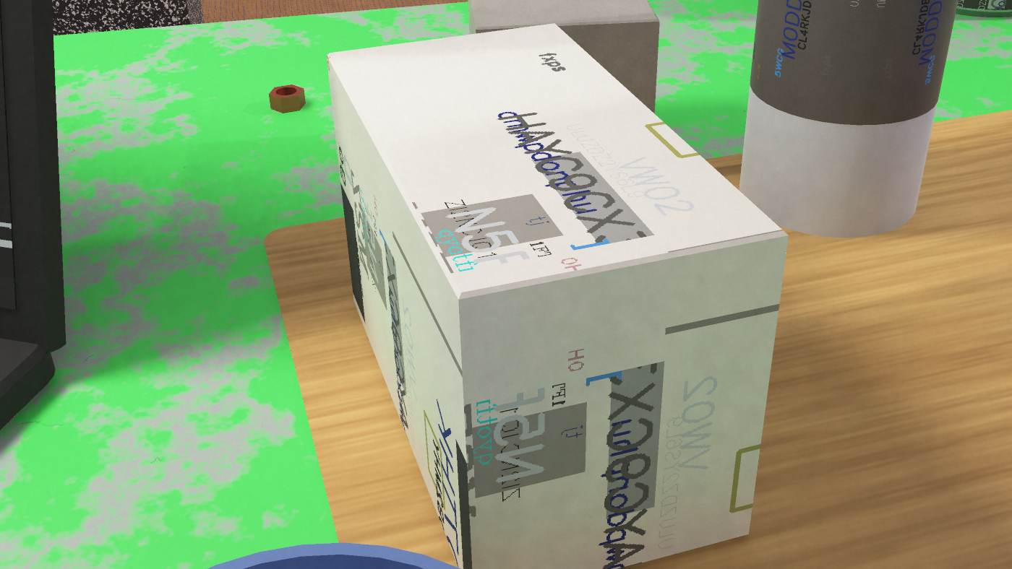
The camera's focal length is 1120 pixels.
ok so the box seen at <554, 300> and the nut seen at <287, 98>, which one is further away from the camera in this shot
From the camera's viewpoint, the farther of the box seen at <554, 300> and the nut seen at <287, 98> is the nut.
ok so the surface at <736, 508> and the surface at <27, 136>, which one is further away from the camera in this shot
From the camera's viewpoint, the farther of the surface at <736, 508> and the surface at <27, 136> is the surface at <27, 136>.
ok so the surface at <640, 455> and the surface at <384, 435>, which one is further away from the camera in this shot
From the camera's viewpoint, the farther of the surface at <640, 455> and the surface at <384, 435> is the surface at <384, 435>.
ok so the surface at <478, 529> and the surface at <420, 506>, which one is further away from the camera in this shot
From the camera's viewpoint, the farther of the surface at <478, 529> and the surface at <420, 506> is the surface at <420, 506>.
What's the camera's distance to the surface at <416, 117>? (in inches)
In this image, the depth of the surface at <416, 117> is roughly 10.2 inches.
